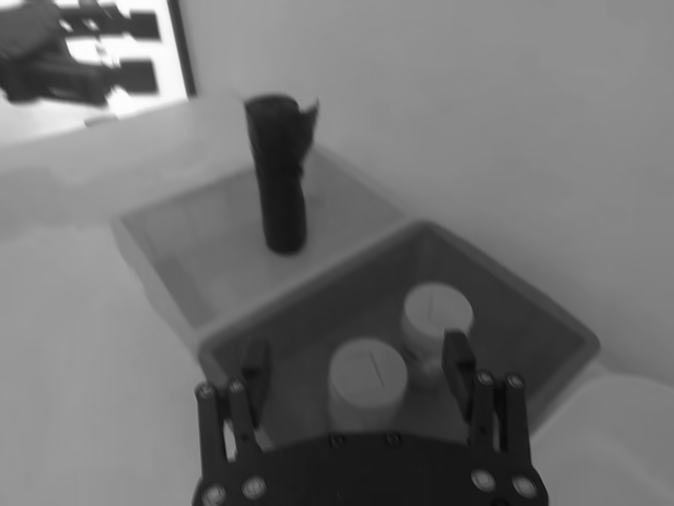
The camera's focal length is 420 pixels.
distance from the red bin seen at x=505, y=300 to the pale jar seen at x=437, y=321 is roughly 0.093 m
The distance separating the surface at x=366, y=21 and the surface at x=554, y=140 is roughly 0.251 m.
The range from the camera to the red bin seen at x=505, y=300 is 0.355 m.
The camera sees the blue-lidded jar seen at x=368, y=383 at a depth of 0.257 m.
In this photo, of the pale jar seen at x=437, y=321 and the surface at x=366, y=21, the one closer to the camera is the pale jar seen at x=437, y=321.
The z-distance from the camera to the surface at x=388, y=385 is 0.257 m.
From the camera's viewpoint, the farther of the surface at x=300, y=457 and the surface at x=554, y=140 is the surface at x=554, y=140.
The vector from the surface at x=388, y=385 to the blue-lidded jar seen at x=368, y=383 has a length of 0.012 m.
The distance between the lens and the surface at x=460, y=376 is 0.153 m.
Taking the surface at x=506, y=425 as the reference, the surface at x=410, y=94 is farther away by 0.323 m.
